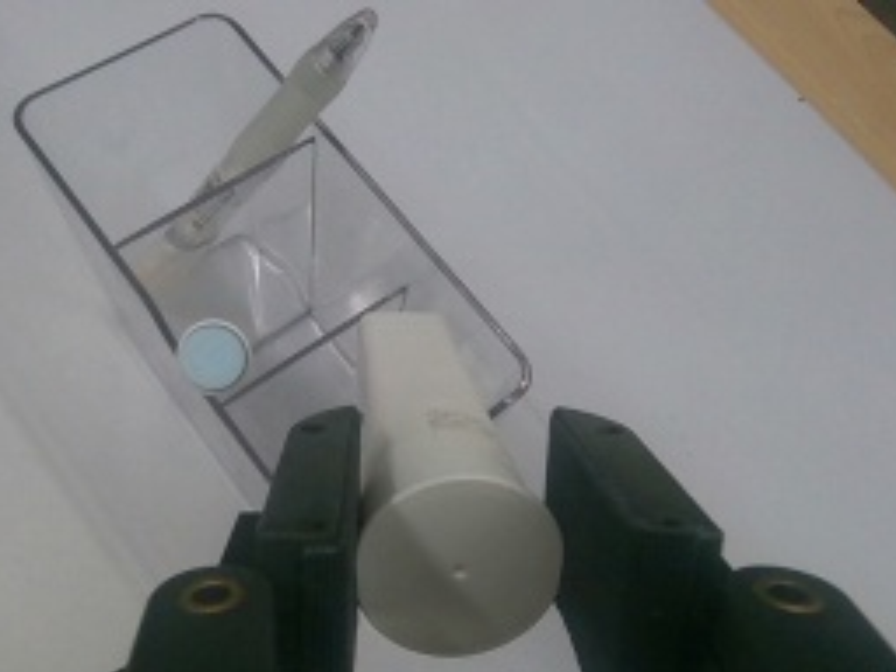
Q: Reading the image from its right edge, does the white tube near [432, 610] come later than the round cap near [211, 341]?
A: no
Q: In the camera image, which one lacks the other on its right side: the white tube or the round cap near [211, 341]?
A: the white tube
Q: If the image is read out row by row starting from the top, is the round cap near [211, 341] reached after the white tube?
A: no
